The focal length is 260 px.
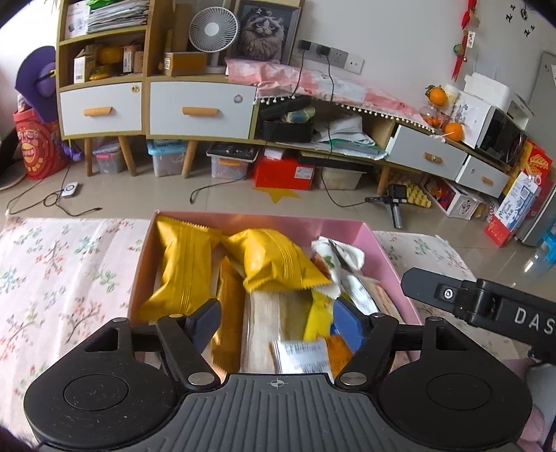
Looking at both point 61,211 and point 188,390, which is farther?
point 61,211

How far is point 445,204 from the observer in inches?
48.49

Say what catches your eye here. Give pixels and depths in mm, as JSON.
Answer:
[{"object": "pink box", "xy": [386, 264], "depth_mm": 268}]

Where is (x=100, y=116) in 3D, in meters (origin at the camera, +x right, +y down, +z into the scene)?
(-0.637, -0.443, 0.689)

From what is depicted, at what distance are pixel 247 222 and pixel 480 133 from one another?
127.2cm

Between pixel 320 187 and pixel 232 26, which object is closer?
pixel 232 26

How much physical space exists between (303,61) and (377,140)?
46.6 centimetres

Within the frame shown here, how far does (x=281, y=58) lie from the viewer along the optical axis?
0.885m

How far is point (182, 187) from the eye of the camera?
3.043 ft

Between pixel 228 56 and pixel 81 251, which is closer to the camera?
pixel 81 251

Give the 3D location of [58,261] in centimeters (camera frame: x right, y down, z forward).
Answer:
(-26.0, 2.5, 22.4)

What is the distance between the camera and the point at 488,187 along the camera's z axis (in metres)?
1.093

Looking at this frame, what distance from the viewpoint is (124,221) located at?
11.62 inches

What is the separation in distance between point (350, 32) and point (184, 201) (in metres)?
1.007

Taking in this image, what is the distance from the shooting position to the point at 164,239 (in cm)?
23.2

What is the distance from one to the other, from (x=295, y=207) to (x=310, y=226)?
668 mm

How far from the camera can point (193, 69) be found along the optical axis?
689 millimetres

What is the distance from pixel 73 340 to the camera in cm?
17.1
